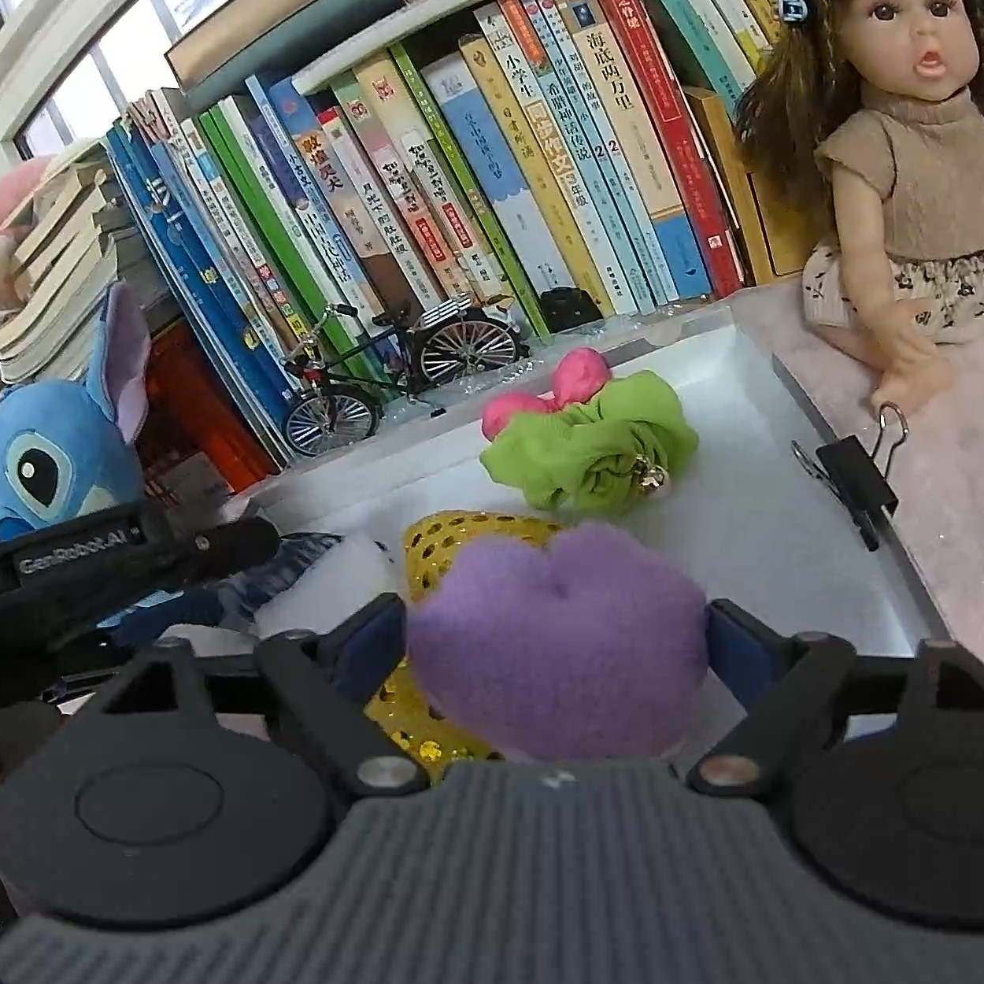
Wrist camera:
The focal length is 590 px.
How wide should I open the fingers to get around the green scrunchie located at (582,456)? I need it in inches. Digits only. 1.9
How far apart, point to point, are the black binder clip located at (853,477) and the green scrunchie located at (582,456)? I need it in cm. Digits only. 9.1
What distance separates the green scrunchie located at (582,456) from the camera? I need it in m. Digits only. 0.203
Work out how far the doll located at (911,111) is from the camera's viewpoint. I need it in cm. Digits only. 19.6
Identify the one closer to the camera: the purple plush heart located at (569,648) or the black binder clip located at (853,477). purple plush heart
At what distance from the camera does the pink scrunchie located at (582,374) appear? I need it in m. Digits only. 0.262
